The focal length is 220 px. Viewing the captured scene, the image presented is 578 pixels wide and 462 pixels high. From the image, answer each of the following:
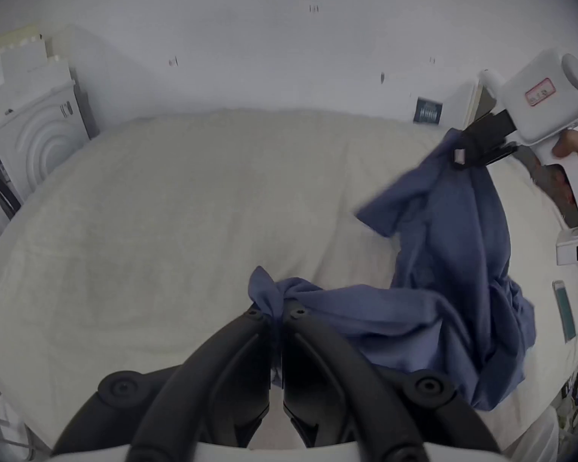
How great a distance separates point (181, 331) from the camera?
0.735ft

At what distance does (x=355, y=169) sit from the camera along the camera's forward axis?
471mm

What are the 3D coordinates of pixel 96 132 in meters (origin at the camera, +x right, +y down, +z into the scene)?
(-1.177, -0.581, 0.865)

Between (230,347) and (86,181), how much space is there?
692mm

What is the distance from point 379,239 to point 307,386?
0.299 meters

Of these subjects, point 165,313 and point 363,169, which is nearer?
point 165,313

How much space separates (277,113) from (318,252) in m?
0.680

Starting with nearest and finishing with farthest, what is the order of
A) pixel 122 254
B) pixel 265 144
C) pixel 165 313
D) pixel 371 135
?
1. pixel 165 313
2. pixel 122 254
3. pixel 265 144
4. pixel 371 135

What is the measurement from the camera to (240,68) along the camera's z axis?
2.454ft

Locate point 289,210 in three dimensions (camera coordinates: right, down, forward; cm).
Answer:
(0.1, -3.6, 37.1)

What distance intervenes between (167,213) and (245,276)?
0.202 m

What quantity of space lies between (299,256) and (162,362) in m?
0.231

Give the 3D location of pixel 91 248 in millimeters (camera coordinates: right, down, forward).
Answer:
(-361, 43, 284)

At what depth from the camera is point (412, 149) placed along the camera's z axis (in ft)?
1.913

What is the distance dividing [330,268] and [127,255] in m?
0.321

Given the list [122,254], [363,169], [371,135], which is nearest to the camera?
[122,254]

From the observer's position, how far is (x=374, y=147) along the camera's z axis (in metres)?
0.570

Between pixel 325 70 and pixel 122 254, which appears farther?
pixel 325 70

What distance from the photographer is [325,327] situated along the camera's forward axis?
0.262 feet

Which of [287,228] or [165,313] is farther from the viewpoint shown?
[287,228]

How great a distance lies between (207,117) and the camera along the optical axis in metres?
0.734

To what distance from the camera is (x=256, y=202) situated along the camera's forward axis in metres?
0.384

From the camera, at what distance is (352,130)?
2.183 feet
